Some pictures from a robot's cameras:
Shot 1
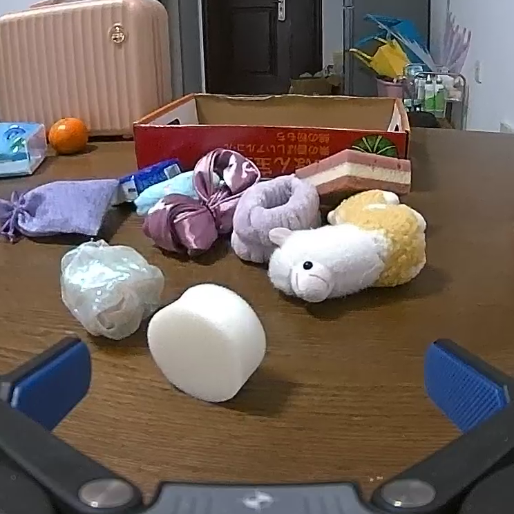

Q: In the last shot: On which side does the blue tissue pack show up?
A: Left.
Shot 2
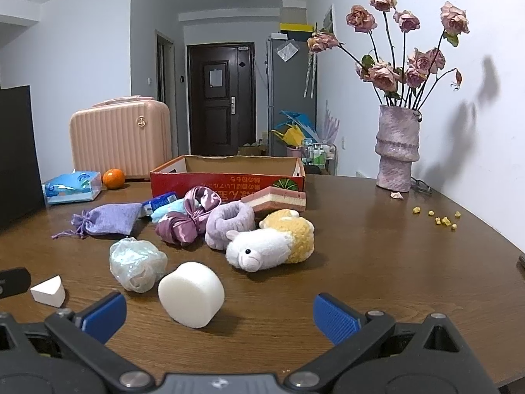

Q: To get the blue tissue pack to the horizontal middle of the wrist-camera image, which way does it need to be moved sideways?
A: Right.
